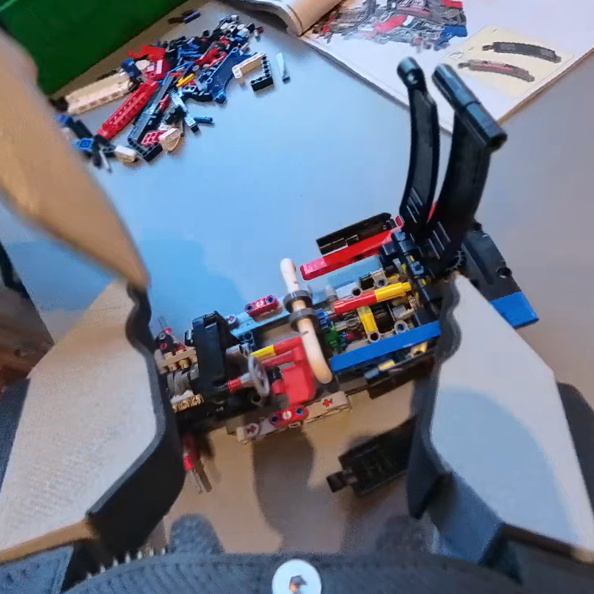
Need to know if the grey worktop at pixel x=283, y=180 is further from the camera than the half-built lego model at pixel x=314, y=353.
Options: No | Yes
Yes

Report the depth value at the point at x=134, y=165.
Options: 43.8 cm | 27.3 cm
43.8 cm

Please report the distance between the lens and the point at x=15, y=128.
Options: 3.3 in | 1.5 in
3.3 in

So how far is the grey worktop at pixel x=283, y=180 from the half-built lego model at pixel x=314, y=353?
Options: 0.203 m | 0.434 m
0.203 m

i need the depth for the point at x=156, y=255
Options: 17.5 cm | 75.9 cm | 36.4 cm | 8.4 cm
36.4 cm

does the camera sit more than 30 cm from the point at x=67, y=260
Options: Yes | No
Yes

